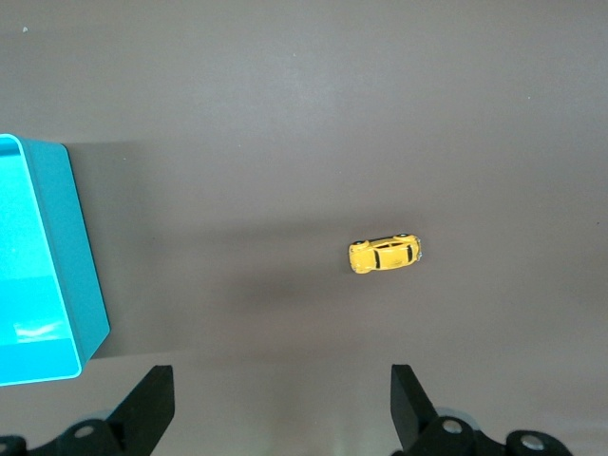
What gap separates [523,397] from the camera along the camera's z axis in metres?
0.643

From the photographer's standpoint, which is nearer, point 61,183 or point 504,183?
point 61,183

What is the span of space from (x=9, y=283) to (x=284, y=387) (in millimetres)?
462

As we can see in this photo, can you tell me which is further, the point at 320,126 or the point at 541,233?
the point at 541,233

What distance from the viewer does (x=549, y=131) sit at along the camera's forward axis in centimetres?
53.7

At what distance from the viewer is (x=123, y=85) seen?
19.89 inches

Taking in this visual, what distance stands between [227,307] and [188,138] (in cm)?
26.5

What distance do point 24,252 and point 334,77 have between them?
20.85 inches

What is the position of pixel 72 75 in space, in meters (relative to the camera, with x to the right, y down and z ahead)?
(-0.321, -0.215, 0.500)

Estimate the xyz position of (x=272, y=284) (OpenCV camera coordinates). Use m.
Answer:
(-0.055, 0.082, 0.580)

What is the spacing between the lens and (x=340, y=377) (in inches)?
24.52

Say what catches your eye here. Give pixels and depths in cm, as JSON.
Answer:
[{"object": "car", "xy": [385, 253], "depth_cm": 53.2}]

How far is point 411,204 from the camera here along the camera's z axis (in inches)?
21.94

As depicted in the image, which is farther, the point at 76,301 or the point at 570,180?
the point at 570,180

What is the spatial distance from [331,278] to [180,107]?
335 millimetres

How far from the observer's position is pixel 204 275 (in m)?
0.573

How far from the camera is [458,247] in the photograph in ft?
1.886

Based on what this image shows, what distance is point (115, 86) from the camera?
50.6 centimetres
